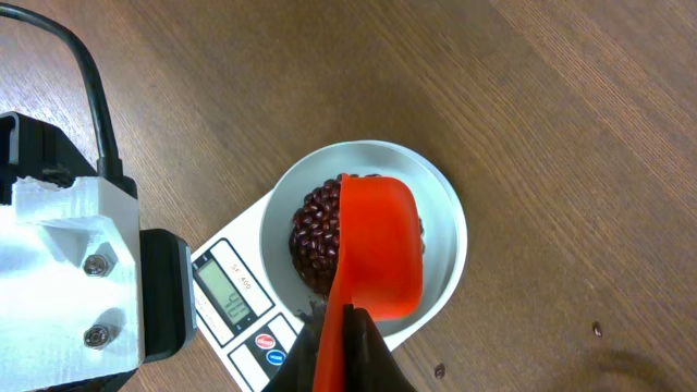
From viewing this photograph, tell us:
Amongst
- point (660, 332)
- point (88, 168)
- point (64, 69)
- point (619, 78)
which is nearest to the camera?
point (88, 168)

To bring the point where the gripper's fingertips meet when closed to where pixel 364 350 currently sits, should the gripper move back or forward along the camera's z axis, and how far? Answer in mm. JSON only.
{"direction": "back", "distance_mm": 26}

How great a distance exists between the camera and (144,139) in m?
0.320

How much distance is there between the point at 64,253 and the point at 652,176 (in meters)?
0.395

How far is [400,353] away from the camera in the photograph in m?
0.281

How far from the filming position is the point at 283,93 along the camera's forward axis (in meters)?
0.322

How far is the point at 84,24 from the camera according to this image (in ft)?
1.122

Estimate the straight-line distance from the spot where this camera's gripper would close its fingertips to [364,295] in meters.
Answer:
0.020

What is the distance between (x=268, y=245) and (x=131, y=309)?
121 mm

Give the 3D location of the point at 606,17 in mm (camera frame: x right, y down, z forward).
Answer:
(240, -163, 322)

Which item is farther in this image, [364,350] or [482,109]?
[482,109]

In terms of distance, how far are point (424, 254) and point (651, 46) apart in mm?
289

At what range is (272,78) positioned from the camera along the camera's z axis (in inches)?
12.77

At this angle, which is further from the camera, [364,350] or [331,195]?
[331,195]

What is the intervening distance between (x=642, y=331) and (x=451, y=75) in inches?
10.25

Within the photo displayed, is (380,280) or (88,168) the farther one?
(88,168)

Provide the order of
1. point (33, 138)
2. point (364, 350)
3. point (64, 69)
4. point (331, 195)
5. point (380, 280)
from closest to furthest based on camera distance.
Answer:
point (364, 350), point (380, 280), point (33, 138), point (331, 195), point (64, 69)

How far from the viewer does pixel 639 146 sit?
30.2cm

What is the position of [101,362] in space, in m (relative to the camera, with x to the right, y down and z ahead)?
(-0.069, 0.047, 0.099)

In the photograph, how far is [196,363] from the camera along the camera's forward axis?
0.287 m

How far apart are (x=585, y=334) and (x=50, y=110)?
1.667 ft

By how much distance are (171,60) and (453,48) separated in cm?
26.4

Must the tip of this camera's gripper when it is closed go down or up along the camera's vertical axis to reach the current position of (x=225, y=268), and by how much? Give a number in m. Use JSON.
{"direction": "down", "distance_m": 0.023}

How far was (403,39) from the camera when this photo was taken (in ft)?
1.069

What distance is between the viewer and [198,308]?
0.908 feet

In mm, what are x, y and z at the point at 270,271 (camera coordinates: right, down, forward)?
(-45, 46, 214)

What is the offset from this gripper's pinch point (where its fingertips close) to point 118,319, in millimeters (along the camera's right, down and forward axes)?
(-66, 1, 7)
